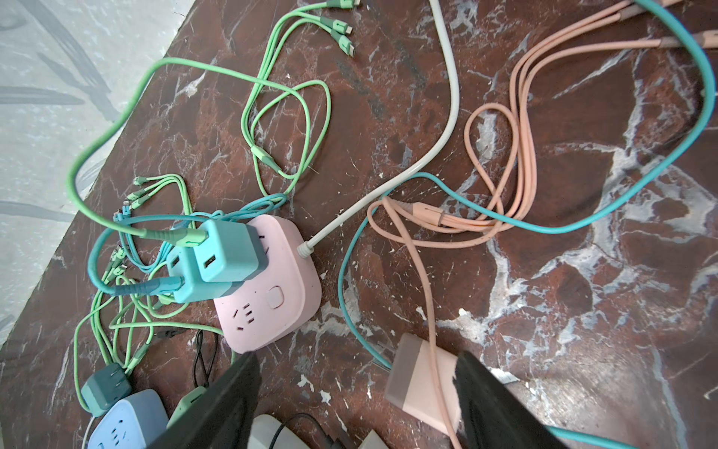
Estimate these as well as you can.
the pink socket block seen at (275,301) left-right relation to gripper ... left
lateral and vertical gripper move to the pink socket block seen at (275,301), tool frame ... left: 6.6cm, then down: 5.9cm
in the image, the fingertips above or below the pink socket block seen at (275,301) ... below
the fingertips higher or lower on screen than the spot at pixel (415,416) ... higher
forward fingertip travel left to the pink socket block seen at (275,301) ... 9.8cm
